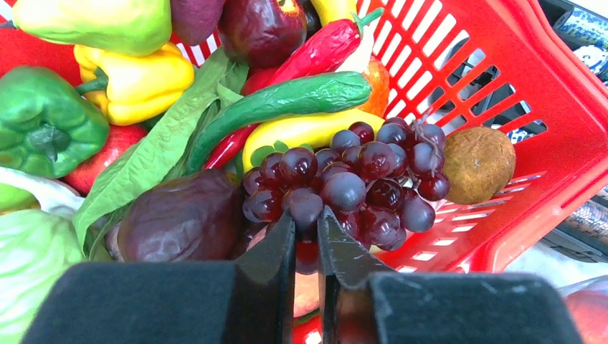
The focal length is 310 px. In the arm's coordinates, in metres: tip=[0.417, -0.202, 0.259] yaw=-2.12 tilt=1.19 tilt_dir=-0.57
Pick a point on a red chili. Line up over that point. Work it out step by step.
Red chili: at (322, 54)
Going straight down, the gripper lands at: (309, 212)
Gap right in the image ≈ 0.011 m
Gap up in the image ≈ 0.119 m
Image right, in the arm's axes = (cos(yaw), sin(yaw)) = (cos(-2.12), sin(-2.12)) = (-0.522, -0.853)
Image up, in the arm's axes = (-sin(yaw), cos(yaw)) = (0.853, -0.522)
Move = gap right · image right + gap up · image up = 0.011 · (-0.522, -0.853) + 0.119 · (0.853, -0.522) = (0.096, -0.072) m
Goal = tip + move = (0.417, -0.202) + (0.096, -0.072) = (0.513, -0.274) m
Length of the move = √(0.096² + (-0.072)²) = 0.120 m
Lined up before the move (within 0.02 m)? 0.120 ≥ 0.02, so no
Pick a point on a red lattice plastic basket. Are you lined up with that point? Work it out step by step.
Red lattice plastic basket: at (482, 234)
Going straight down, the gripper lands at: (309, 212)
Gap right in the image ≈ 0.093 m
Gap up in the image ≈ -0.010 m
Image right, in the arm's axes = (cos(yaw), sin(yaw)) = (cos(-2.12), sin(-2.12)) = (-0.522, -0.853)
Image up, in the arm's axes = (-sin(yaw), cos(yaw)) = (0.853, -0.522)
Move = gap right · image right + gap up · image up = 0.093 · (-0.522, -0.853) + (-0.010) · (0.853, -0.522) = (-0.057, -0.074) m
Goal = tip + move = (0.417, -0.202) + (-0.057, -0.074) = (0.360, -0.276) m
Length of the move = √((-0.057)² + (-0.074)²) = 0.093 m
Lined up (within 0.02 m)? 0.093 ≥ 0.02, so no
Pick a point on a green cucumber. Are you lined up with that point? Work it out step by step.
Green cucumber: at (328, 92)
Going straight down, the gripper lands at: (309, 212)
Gap right in the image ≈ 0.014 m
Gap up in the image ≈ 0.085 m
Image right, in the arm's axes = (cos(yaw), sin(yaw)) = (cos(-2.12), sin(-2.12)) = (-0.522, -0.853)
Image up, in the arm's axes = (-sin(yaw), cos(yaw)) = (0.853, -0.522)
Move = gap right · image right + gap up · image up = 0.014 · (-0.522, -0.853) + 0.085 · (0.853, -0.522) = (0.065, -0.056) m
Goal = tip + move = (0.417, -0.202) + (0.065, -0.056) = (0.482, -0.258) m
Length of the move = √(0.065² + (-0.056)²) = 0.086 m
Lined up (within 0.02 m)? 0.086 ≥ 0.02, so no
